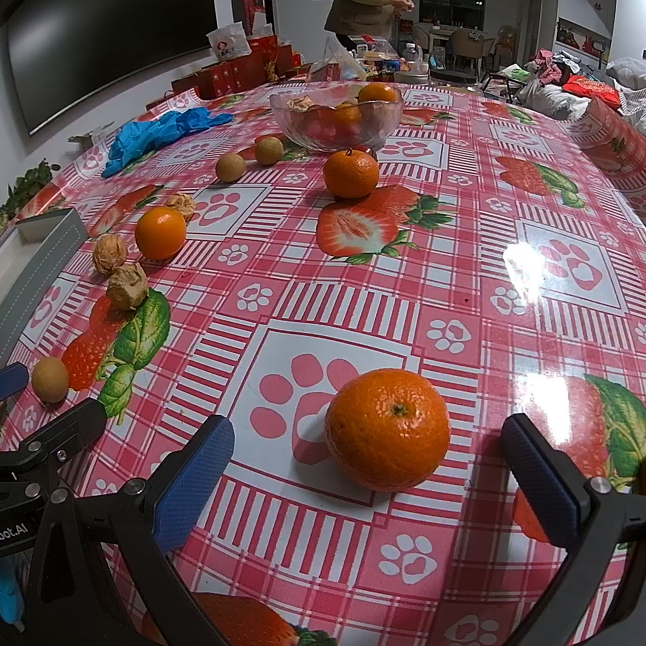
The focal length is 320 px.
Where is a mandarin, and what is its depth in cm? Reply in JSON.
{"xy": [388, 429], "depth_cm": 8.2}
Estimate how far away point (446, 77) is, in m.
0.53
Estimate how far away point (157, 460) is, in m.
0.10
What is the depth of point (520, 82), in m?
1.48
